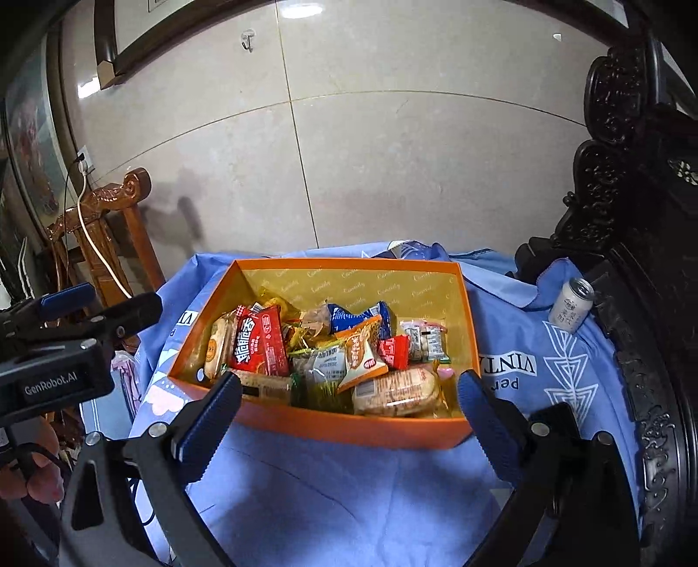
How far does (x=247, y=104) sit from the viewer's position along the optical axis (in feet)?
1.115

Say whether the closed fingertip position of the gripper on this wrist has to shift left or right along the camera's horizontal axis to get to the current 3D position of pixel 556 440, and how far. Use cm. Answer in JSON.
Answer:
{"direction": "right", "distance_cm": 6.2}

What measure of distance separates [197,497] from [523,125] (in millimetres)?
722

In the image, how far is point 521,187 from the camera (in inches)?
14.64

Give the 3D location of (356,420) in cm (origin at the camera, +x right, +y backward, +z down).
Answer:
(0.5, -21.1, 10.5)

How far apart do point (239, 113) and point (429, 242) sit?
16.72 inches

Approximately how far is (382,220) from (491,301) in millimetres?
241

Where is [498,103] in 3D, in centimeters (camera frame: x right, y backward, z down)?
(22.5, -28.2, -29.5)

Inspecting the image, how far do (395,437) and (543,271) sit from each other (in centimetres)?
36.5

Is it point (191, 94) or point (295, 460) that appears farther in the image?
point (191, 94)

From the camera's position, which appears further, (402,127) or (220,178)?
(220,178)

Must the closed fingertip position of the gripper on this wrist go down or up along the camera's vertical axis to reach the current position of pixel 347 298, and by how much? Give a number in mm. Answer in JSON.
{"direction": "up", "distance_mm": 35}

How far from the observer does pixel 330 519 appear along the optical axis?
22.7 cm

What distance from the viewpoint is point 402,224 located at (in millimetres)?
474

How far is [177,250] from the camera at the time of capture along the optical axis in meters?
0.602

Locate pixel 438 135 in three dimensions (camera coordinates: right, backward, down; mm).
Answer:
(136, -347, -250)

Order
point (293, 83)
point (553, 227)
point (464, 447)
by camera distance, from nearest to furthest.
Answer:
point (464, 447) < point (293, 83) < point (553, 227)

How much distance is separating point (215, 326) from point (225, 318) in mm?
19

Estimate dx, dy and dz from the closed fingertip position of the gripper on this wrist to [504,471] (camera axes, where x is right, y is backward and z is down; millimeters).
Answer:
(48, 68, 19)

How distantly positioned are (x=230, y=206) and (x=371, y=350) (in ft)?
1.407

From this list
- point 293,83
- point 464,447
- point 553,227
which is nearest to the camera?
point 464,447

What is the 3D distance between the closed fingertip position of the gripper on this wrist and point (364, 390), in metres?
0.130

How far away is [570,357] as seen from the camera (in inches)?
12.67

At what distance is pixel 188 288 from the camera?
506 mm

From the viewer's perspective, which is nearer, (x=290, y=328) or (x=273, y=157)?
(x=290, y=328)

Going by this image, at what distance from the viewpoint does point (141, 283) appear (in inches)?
28.95

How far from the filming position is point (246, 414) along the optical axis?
26.5 centimetres
